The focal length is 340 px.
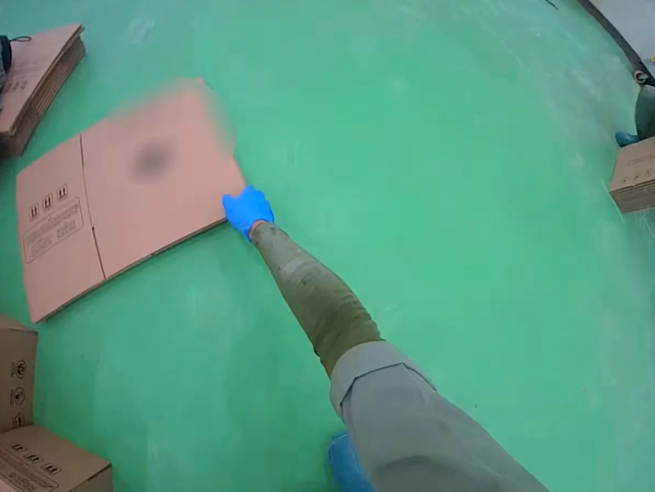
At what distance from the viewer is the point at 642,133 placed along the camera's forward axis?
1055mm

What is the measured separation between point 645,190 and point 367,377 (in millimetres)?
1385

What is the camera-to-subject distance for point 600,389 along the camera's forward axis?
0.747m

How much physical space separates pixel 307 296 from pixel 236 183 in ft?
1.292

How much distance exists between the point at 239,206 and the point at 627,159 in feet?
5.133

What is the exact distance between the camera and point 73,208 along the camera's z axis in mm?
596

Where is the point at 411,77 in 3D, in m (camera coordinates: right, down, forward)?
(0.314, -0.677, 1.179)

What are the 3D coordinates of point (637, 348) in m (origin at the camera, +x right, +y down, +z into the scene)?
(1.158, 0.363, 0.807)

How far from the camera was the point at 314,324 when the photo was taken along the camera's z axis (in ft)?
1.319

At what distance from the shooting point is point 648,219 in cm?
108.9

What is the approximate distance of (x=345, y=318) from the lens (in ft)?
1.166

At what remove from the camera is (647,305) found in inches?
34.78

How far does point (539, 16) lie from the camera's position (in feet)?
4.743

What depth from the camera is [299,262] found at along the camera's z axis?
44.9 cm

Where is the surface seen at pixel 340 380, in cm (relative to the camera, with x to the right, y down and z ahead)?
(1.1, 13.0, 30.8)
